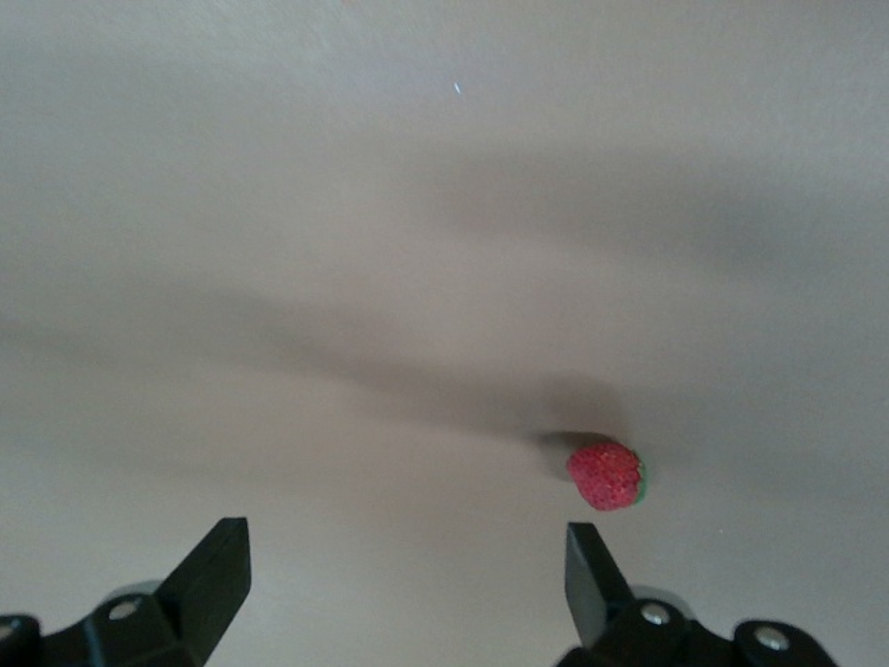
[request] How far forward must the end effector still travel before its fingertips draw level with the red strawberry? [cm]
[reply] approximately 8 centimetres
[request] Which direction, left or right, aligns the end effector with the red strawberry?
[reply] right
